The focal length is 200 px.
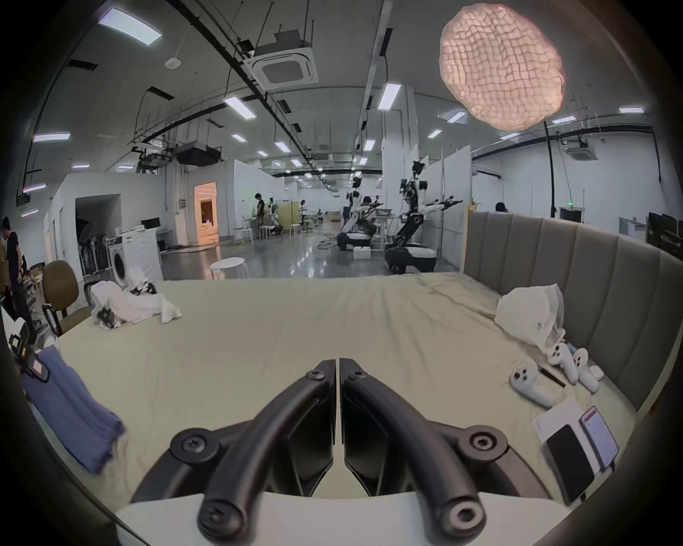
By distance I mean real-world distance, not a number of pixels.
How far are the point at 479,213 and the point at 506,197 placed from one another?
314.38 inches

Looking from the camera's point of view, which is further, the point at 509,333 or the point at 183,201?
the point at 183,201

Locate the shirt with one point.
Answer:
(70, 411)

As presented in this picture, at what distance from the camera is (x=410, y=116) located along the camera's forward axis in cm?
464.0

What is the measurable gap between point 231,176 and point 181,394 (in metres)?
7.329

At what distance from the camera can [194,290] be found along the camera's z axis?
2.715ft

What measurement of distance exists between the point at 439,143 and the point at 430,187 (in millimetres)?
4502

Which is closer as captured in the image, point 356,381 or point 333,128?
point 356,381

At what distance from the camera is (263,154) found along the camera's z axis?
254.21 inches

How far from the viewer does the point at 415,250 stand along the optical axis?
2478 millimetres

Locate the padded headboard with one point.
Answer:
(572, 266)

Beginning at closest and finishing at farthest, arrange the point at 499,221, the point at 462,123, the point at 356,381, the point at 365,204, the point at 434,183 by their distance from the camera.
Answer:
the point at 356,381
the point at 499,221
the point at 434,183
the point at 365,204
the point at 462,123

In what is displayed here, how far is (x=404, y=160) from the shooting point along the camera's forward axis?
16.738 feet

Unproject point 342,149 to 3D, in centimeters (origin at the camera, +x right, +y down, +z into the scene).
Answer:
(3.2, -474.6, 678.8)

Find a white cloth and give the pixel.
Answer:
[531,313]

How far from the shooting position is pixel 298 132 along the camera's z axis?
6.410 m

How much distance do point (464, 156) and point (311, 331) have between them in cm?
289.0

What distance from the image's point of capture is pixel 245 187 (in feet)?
20.233

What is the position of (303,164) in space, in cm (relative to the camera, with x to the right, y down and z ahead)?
(-141.8, -409.4, 677.7)

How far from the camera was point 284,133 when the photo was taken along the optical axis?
19.476ft
